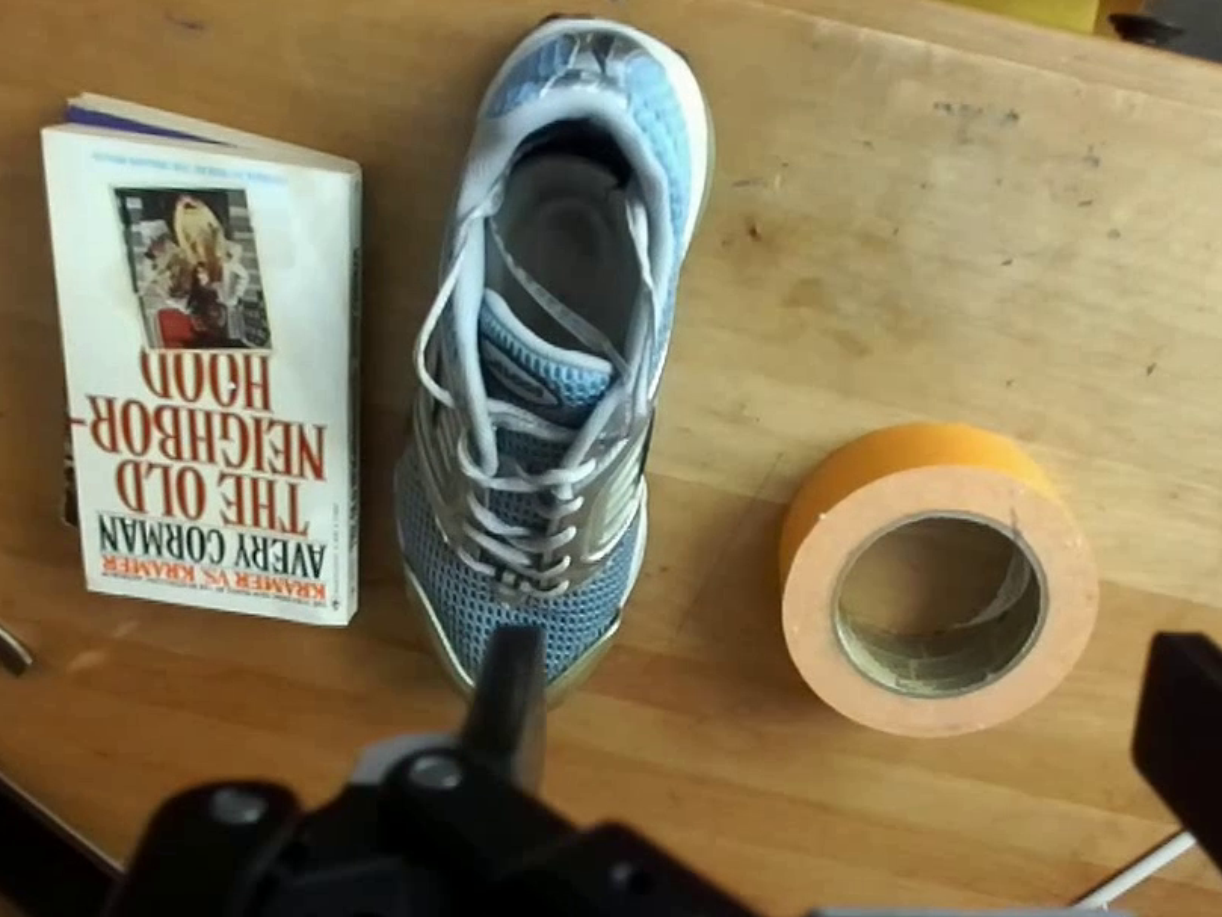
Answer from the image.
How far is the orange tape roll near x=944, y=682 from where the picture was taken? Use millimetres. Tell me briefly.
The estimated depth of the orange tape roll near x=944, y=682 from the camera is 443 mm.
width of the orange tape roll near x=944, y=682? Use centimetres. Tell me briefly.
In reality, the orange tape roll near x=944, y=682 is 11.4 cm wide.
